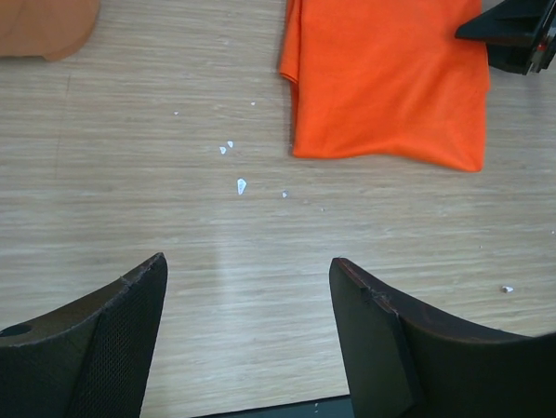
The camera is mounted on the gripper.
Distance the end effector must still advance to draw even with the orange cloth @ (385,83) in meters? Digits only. 0.288
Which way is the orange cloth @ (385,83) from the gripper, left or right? right
